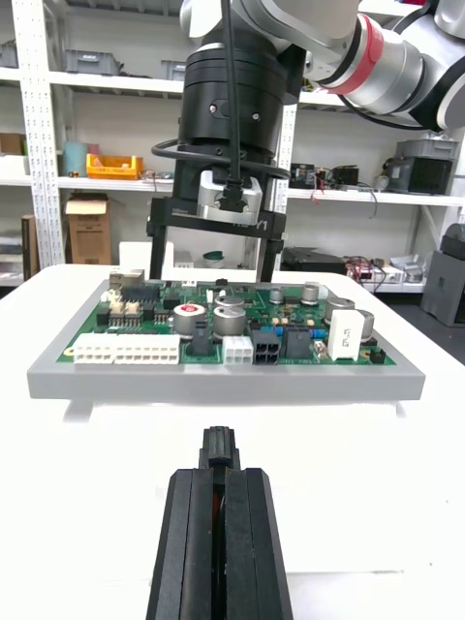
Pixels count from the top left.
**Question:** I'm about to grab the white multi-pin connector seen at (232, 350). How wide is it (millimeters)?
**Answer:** Roughly 15 millimeters.

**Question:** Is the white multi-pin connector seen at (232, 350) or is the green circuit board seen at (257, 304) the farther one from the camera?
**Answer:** The green circuit board.

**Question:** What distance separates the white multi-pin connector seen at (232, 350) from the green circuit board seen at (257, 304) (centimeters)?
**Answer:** Roughly 9.4 centimeters.

